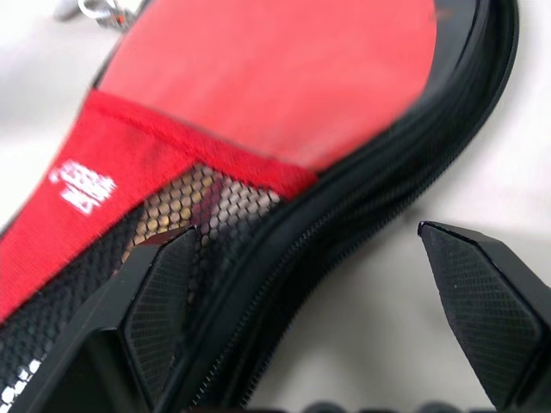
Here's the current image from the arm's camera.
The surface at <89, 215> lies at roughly 4.8 inches from the camera.
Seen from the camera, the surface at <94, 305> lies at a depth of 2.4 inches.
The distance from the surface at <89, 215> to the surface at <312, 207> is 3.2 inches.
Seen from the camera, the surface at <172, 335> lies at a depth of 3.1 inches.
